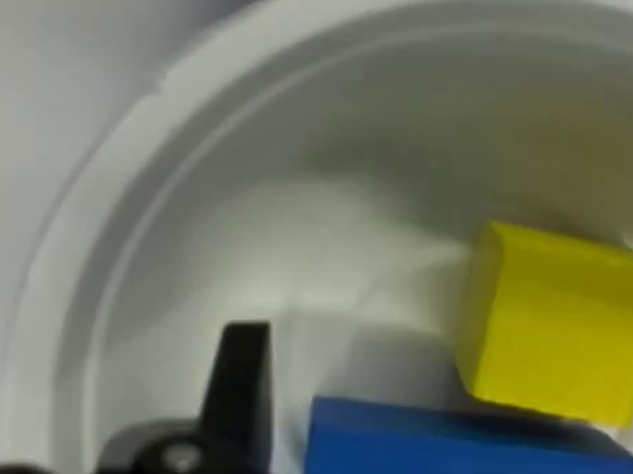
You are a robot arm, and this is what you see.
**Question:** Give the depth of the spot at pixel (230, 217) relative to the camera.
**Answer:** ~184 mm

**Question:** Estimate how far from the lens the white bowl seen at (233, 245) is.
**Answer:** ~190 mm

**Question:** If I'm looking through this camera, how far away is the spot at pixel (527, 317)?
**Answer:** ~192 mm

